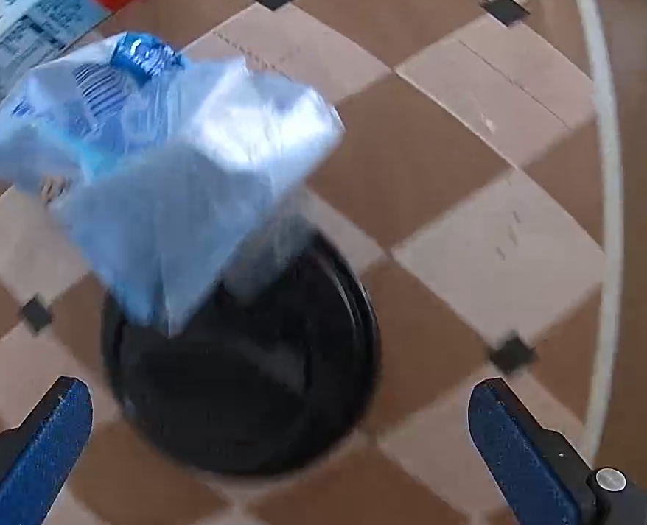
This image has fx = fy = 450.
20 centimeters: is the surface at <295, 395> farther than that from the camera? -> No
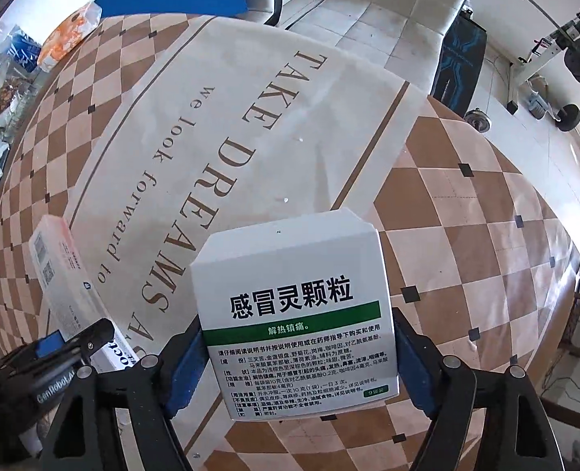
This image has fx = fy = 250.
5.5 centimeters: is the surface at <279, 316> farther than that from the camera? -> Yes
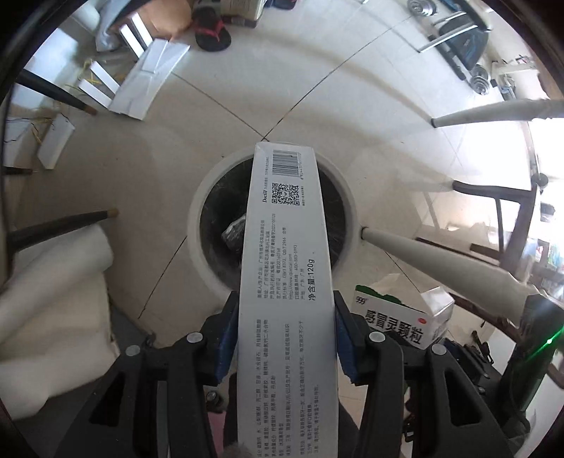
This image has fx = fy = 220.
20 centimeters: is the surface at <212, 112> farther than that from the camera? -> Yes
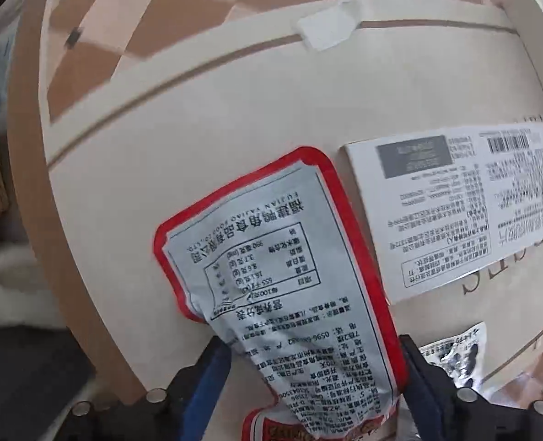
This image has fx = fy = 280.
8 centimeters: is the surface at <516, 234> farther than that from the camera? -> Yes
